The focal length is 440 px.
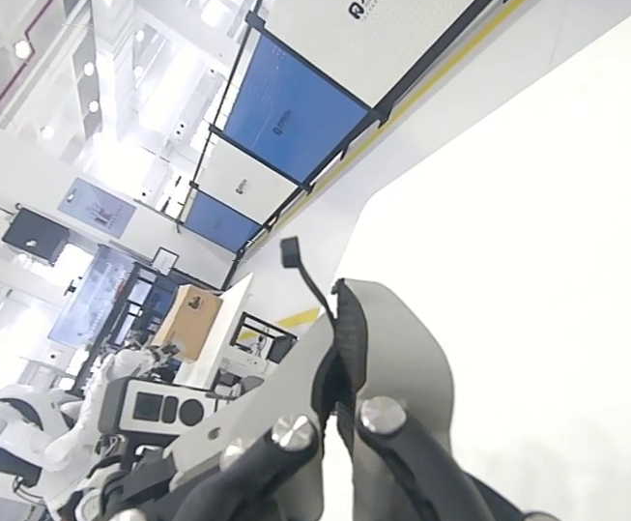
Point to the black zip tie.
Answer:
[307,272]

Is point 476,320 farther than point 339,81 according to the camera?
No

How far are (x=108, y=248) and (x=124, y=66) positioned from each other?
231.4cm

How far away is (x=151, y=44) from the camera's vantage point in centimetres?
550.9

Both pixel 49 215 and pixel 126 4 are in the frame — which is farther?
pixel 126 4

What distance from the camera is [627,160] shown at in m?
0.269

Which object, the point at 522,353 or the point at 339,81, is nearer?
the point at 522,353

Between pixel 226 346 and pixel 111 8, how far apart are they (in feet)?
15.489

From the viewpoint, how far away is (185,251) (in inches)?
189.85

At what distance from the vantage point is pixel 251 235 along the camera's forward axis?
4.875m

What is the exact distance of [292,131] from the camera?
346.5cm

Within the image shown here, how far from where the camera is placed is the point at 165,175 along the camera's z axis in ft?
18.321

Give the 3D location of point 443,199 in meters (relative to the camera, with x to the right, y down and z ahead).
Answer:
(0.144, -0.064, 0.475)

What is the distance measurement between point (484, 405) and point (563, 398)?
0.063 metres

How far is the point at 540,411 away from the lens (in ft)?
0.775

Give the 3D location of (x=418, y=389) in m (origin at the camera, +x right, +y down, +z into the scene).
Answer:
(0.023, 0.029, 0.090)

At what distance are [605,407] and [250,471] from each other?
0.688ft

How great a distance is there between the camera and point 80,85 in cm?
548.4
